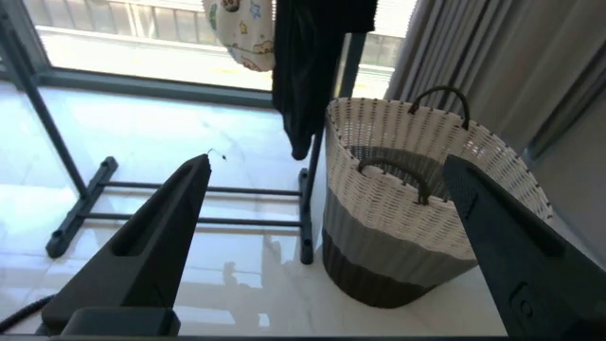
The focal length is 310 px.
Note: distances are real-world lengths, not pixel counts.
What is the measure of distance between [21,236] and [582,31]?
6.408ft

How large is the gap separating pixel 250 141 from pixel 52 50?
3.737 ft

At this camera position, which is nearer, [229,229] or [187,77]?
[229,229]

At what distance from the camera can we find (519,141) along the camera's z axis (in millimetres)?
1313

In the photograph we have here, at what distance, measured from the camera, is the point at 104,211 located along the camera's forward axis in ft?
3.203

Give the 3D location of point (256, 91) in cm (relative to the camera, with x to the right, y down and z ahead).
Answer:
(-23.8, -42.1, 159.0)

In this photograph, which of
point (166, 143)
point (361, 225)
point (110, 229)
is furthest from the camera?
point (166, 143)

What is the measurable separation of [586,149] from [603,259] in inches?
15.22

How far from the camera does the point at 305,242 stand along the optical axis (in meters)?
0.951

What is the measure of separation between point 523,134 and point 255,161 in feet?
3.770

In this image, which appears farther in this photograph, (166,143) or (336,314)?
(166,143)

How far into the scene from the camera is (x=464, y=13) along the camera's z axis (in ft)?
3.638

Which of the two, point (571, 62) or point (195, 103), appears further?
point (195, 103)

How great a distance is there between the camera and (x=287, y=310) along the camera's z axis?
31.25 inches

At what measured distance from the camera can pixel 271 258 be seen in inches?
35.94

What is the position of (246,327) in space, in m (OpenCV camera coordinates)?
(-0.137, 0.383, 0.751)

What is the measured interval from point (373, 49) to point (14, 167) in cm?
152.2

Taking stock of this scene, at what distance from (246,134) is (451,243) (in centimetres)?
103.6

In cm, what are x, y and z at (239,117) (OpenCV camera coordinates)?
(-31.1, -26.9, 151.2)

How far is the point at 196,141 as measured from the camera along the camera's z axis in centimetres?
131.3

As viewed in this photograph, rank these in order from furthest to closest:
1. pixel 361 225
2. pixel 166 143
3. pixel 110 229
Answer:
pixel 166 143, pixel 110 229, pixel 361 225

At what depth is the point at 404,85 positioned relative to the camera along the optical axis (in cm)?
135.5

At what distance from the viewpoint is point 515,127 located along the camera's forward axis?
1.285 m
